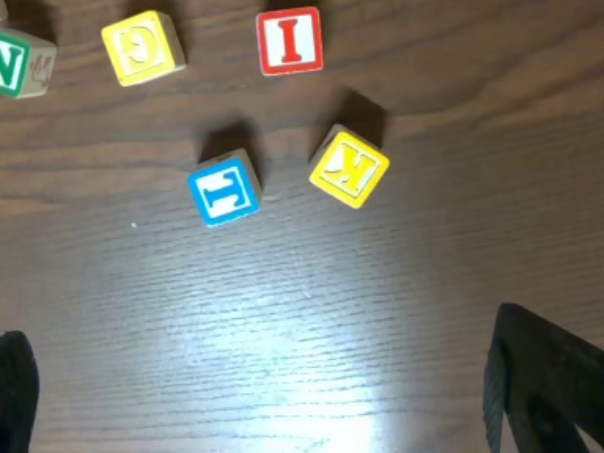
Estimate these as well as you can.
A grasp on the blue block at [222, 183] requires a jaw opening of about 3.3 centimeters.
The yellow block at [351, 167] is roughly 3.2 centimeters across.
From the viewpoint of this photo, the blue block at [222, 183] is 26.4 centimeters away.
The distance between the lens and the yellow block at [351, 167] is 25.6 centimeters.
